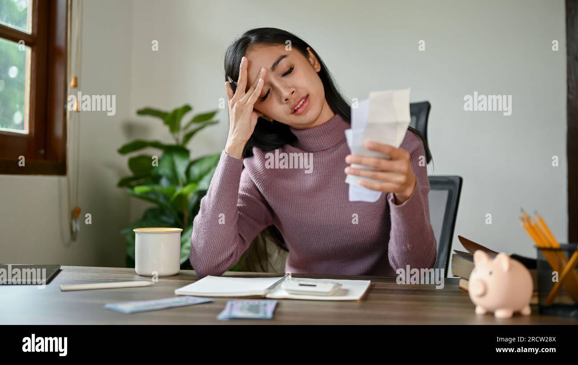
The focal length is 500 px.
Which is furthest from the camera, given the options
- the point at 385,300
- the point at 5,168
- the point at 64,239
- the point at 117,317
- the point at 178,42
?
the point at 178,42

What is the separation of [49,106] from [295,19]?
1.44 meters

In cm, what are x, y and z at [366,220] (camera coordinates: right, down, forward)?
(20, 10, 129)

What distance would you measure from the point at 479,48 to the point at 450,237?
1.59 meters

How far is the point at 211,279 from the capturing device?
3.50 ft

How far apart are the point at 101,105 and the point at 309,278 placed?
2115 mm

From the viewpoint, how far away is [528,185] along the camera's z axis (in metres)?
2.63

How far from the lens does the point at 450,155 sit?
275cm

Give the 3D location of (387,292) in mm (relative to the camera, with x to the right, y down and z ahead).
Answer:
(184, 207, 943)

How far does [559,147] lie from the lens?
259 centimetres

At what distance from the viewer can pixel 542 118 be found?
103 inches

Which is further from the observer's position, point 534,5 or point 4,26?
point 534,5

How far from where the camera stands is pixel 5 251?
202cm

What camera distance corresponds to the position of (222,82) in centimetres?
303

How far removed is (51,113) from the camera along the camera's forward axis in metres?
2.37

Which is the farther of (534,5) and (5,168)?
(534,5)

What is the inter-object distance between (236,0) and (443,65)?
1275 millimetres

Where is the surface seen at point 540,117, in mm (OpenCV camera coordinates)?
(1315, -339, 2617)

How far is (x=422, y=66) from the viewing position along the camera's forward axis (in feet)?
9.14

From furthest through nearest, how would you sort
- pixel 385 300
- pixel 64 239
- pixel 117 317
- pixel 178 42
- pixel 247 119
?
pixel 178 42 → pixel 64 239 → pixel 247 119 → pixel 385 300 → pixel 117 317

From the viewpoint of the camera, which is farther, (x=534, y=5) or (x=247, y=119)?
(x=534, y=5)

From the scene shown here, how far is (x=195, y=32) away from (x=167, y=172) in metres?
0.95

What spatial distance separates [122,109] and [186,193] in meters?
0.82
